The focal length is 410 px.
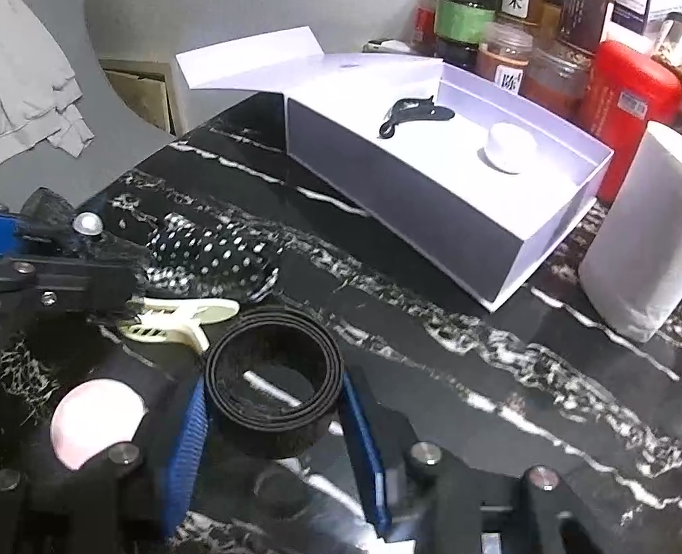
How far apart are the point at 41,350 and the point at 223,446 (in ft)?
0.43

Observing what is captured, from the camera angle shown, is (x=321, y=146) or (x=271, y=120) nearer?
(x=321, y=146)

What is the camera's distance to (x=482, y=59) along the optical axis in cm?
38.6

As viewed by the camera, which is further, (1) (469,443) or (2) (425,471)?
(1) (469,443)

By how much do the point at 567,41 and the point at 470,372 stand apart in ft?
1.20

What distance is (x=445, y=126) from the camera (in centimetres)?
41.5

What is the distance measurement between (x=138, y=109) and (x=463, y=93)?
875 millimetres

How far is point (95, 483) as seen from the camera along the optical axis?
0.198 ft

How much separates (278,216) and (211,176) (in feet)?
0.27

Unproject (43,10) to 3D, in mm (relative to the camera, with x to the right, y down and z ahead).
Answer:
(-654, -627, 594)

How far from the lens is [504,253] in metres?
0.22

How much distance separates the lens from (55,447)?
14.2 centimetres

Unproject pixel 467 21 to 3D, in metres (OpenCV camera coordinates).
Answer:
(0.160, -0.290, 0.389)

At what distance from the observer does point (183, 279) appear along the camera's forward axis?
22.1 centimetres

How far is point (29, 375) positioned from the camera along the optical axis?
185mm

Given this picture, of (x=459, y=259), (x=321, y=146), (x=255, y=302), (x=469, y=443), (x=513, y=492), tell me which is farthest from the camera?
(x=321, y=146)

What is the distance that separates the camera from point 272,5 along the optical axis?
2.026 feet

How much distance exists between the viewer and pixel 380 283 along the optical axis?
0.26 m

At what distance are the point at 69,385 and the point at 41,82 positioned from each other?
82.1 cm

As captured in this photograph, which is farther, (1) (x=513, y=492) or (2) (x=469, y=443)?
(2) (x=469, y=443)

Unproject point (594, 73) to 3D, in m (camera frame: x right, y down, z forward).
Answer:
(0.264, -0.195, 0.311)

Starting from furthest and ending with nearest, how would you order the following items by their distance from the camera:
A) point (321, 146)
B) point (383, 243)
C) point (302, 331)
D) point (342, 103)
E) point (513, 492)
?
point (342, 103)
point (321, 146)
point (383, 243)
point (302, 331)
point (513, 492)

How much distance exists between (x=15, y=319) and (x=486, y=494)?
12.4 centimetres
